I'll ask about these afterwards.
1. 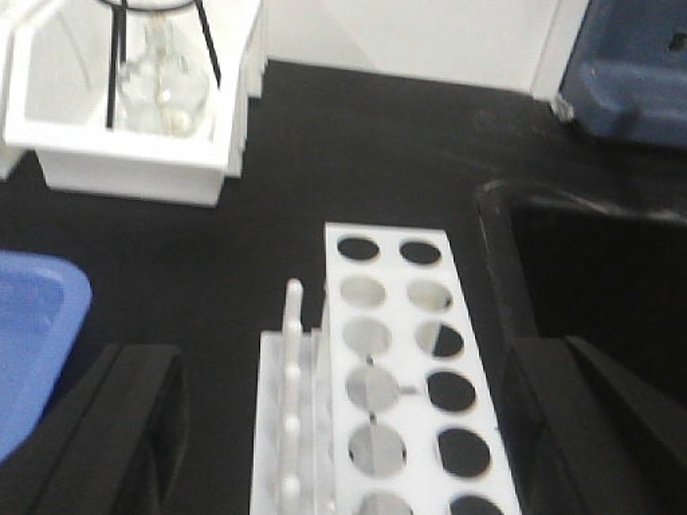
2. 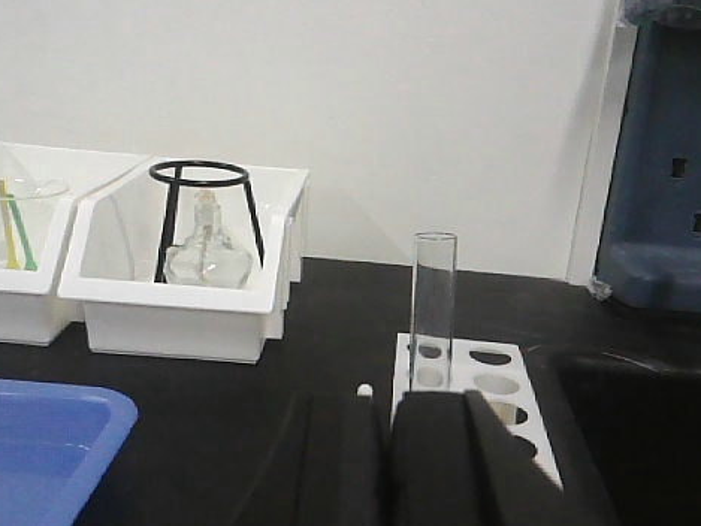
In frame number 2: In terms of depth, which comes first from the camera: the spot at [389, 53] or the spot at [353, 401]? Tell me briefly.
The spot at [353, 401] is closer to the camera.
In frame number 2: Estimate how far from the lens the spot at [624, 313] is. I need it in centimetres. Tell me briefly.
Its depth is about 72.2 centimetres.
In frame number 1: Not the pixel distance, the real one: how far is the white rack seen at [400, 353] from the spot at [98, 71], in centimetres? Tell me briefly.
Around 43.3 centimetres.
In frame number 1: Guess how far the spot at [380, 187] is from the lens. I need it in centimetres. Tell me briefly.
56.2 centimetres or so.
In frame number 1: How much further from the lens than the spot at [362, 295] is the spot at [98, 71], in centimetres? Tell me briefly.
Around 26.4 centimetres deeper.
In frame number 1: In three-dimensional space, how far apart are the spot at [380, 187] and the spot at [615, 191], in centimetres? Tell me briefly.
21.5 centimetres or so.
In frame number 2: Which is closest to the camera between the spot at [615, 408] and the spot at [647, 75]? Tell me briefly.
It's the spot at [615, 408].
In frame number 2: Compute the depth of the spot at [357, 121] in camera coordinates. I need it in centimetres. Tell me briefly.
Looks like 77.9 centimetres.
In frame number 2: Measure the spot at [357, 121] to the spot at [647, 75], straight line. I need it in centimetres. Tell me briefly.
About 29.3 centimetres apart.
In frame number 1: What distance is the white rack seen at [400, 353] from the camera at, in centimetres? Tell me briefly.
Looks like 30.5 centimetres.
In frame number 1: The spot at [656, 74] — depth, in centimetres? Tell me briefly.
Somewhere near 66.9 centimetres.
